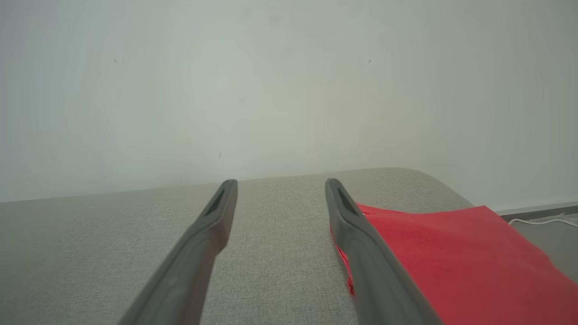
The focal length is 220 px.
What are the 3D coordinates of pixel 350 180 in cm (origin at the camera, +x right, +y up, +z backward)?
(11.4, -3.3, -40.2)

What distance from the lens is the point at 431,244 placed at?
0.219m

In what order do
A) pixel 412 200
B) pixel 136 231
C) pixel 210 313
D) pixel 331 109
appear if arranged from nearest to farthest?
pixel 210 313, pixel 136 231, pixel 412 200, pixel 331 109

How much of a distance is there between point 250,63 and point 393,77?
1.037 feet

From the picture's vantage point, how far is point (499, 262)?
0.194m

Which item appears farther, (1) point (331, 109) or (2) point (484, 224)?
(1) point (331, 109)

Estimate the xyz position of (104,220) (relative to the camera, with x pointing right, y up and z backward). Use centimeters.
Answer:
(-27.1, -8.7, -32.4)

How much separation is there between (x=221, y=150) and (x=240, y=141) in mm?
52

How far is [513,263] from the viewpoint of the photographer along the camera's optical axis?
0.622ft

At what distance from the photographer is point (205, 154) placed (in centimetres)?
55.1

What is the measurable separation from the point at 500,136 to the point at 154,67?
846 mm

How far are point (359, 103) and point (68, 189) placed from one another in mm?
779

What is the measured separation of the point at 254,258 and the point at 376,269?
0.206m

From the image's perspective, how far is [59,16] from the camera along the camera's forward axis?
418mm

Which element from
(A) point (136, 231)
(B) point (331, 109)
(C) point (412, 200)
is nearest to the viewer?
(A) point (136, 231)

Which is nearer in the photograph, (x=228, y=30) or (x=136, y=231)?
(x=136, y=231)

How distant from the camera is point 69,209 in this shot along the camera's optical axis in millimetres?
359

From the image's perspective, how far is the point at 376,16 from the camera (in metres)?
0.442

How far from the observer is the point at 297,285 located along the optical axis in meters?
0.217

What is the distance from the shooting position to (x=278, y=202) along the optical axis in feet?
1.129

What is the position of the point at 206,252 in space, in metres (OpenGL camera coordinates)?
(-0.027, -0.030, -0.074)

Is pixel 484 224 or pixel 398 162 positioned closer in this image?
pixel 484 224

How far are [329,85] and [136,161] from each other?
504mm
